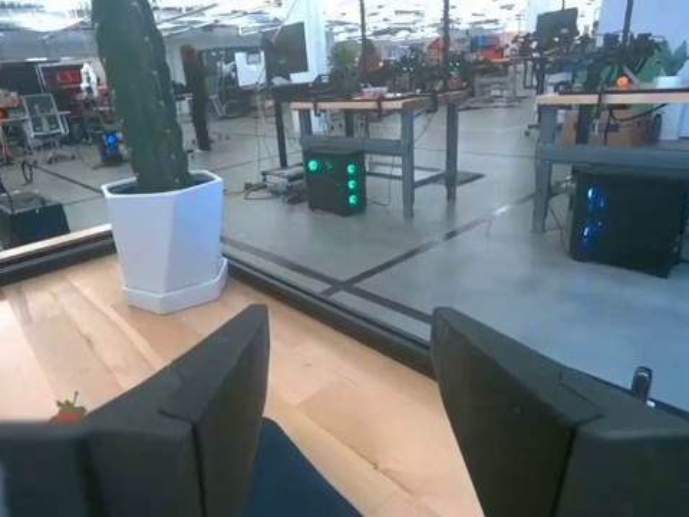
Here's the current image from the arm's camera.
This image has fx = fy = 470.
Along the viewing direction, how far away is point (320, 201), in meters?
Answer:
About 3.289 m.
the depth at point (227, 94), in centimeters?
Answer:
Close to 399.8 cm.
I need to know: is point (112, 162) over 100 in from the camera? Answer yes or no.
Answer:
yes
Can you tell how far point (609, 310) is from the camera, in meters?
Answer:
Approximately 1.890 m.
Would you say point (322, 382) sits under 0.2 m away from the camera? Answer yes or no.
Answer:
no
